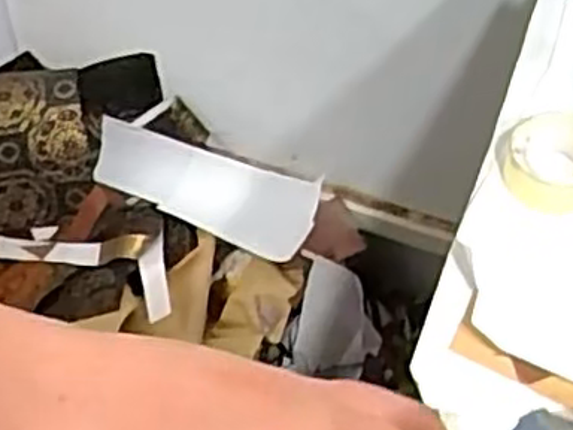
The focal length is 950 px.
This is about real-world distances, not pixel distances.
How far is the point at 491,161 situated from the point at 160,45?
44.7 centimetres

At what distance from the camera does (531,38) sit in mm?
441

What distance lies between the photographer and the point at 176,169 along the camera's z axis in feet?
2.64

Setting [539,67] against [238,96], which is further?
[238,96]

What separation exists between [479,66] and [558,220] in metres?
0.29

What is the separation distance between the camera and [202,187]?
0.80m

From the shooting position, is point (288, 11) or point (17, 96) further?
point (17, 96)

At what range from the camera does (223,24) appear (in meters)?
0.73

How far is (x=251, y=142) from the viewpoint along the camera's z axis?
0.81 meters

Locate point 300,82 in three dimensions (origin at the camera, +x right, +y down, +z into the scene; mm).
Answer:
(11, -104, 749)

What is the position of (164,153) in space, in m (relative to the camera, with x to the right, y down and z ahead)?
(-0.103, -0.052, 0.807)

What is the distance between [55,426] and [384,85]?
1.816 feet

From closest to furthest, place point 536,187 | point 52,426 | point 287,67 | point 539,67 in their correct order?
point 52,426 → point 536,187 → point 539,67 → point 287,67

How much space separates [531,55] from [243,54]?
13.80 inches

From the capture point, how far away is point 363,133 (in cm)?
75.4

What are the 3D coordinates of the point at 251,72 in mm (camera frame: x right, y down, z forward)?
(-28, -114, 762)

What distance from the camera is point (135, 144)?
80.9 centimetres

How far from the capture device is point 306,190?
78.0cm

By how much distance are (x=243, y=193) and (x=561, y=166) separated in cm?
43.1

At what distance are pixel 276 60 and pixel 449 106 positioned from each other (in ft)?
0.47

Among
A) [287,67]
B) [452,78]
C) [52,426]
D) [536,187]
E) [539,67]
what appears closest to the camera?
[52,426]

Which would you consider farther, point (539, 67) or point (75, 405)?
point (539, 67)

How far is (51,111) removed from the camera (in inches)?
29.98
